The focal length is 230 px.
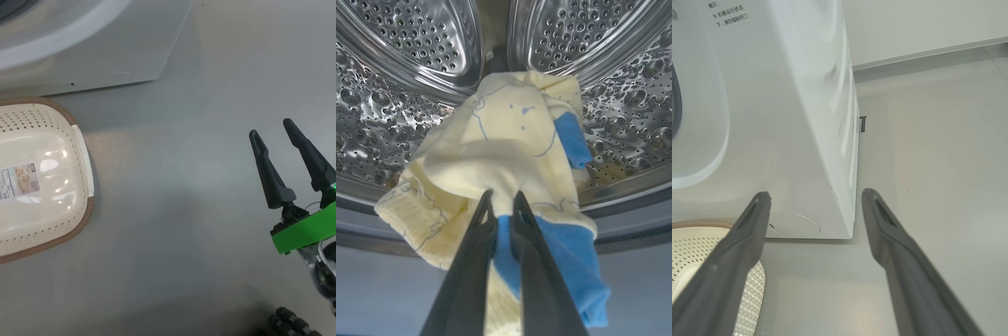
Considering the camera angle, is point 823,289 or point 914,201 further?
point 914,201

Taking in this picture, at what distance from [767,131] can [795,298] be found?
30.9 centimetres

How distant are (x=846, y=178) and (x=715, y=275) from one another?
0.330 meters

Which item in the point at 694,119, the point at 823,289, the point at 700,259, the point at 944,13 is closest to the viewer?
the point at 694,119

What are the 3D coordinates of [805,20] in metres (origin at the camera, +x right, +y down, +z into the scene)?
(-0.035, -0.146, 0.221)

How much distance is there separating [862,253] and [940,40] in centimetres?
62.2

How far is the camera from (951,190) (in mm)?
482

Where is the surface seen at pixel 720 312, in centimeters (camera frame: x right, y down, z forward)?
(-3.2, 3.9, 5.7)

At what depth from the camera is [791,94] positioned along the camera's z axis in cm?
20.3

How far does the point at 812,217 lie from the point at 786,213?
0.144 feet

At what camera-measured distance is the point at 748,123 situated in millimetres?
233

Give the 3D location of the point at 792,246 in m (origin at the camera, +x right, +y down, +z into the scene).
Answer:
(-0.096, 0.161, 0.456)

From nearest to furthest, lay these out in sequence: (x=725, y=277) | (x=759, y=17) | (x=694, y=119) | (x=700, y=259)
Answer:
(x=725, y=277) < (x=759, y=17) < (x=694, y=119) < (x=700, y=259)

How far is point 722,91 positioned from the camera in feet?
0.692

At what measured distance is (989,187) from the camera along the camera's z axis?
469 millimetres

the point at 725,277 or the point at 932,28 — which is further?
the point at 932,28

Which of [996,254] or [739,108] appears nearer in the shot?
[739,108]

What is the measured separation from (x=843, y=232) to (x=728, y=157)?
225mm

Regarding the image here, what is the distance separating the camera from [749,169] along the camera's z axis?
290 mm

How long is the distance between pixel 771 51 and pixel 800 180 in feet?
0.538

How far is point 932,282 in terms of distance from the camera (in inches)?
2.61

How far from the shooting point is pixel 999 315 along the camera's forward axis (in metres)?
0.328

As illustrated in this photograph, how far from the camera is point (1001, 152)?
0.517 metres
